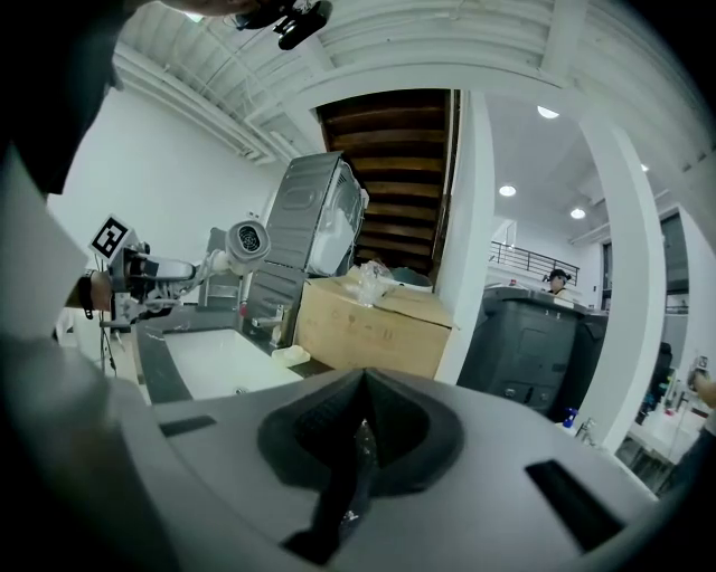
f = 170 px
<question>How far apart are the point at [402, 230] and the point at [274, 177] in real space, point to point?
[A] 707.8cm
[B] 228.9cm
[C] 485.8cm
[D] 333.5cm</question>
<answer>[B]</answer>
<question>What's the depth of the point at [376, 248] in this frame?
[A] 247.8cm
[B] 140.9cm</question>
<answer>[A]</answer>
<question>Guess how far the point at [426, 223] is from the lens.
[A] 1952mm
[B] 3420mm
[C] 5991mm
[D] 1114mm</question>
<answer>[A]</answer>
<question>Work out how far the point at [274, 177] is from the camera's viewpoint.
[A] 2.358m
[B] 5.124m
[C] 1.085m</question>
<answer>[A]</answer>
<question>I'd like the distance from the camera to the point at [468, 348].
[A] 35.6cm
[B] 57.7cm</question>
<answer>[B]</answer>
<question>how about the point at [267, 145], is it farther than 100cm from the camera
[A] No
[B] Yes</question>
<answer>[B]</answer>
